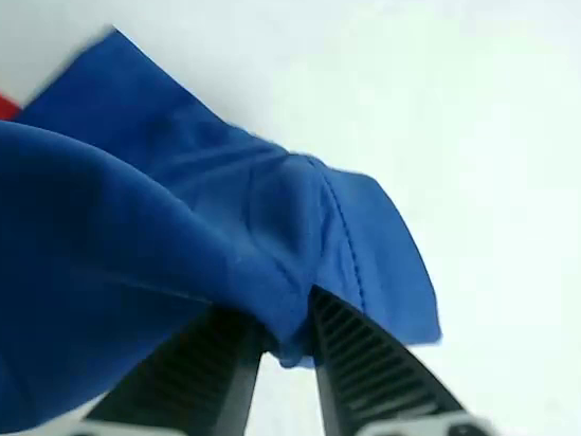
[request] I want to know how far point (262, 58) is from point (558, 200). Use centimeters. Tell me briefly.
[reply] Around 19.4 centimeters, point to point.
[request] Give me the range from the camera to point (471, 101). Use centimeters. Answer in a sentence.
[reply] I'd estimate 27.7 centimeters.
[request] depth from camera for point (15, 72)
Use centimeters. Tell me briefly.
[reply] Maybe 25.0 centimeters.
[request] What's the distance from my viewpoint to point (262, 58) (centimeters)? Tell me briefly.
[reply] Around 26.4 centimeters.
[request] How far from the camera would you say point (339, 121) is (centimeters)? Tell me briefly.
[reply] About 26.8 centimeters from the camera.
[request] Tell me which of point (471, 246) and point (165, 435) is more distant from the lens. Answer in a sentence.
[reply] Point (471, 246), it's more distant.
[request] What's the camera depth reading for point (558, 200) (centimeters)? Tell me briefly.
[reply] Around 28.3 centimeters.
